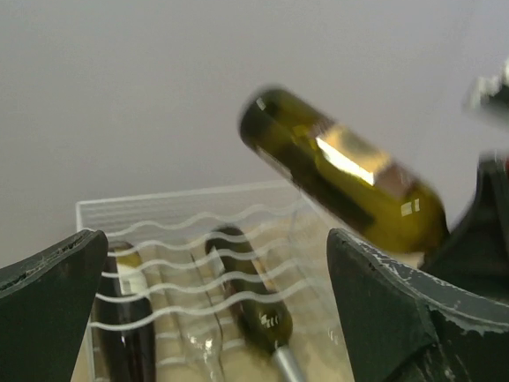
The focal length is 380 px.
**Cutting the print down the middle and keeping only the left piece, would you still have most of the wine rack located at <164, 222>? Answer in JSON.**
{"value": "yes"}

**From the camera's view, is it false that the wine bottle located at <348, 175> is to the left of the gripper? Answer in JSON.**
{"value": "yes"}

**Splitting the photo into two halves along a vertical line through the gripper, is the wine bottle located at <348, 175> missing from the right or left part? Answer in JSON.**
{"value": "left"}

